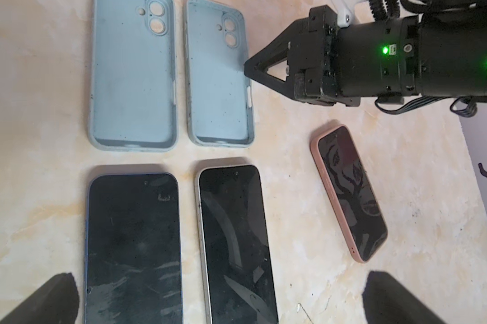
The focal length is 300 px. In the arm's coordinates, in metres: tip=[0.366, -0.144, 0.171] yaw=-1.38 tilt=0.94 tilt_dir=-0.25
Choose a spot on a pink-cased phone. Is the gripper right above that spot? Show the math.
Pink-cased phone: at (348, 194)
Spot straight below the gripper: (108, 263)
Error right in the image: about 0.277 m
Error up in the image: about 0.063 m
Image right, in the arm's axes = (cos(yaw), sin(yaw)) = (cos(-1.38), sin(-1.38)) = (0.190, -0.982)
Image up, in the arm's axes = (-sin(yaw), cos(yaw)) = (0.982, 0.190)
Move = error right * image right + error up * image up = 0.277 * (0.190, -0.982) + 0.063 * (0.982, 0.190) = (0.114, -0.260) m
New position = tip + move = (0.366, -0.144) + (0.114, -0.260) = (0.480, -0.404) m
Length of the move = sqrt(0.114^2 + (-0.260)^2) = 0.284 m
Lined up (within 0.02 m)? 0.284 >= 0.02, so no
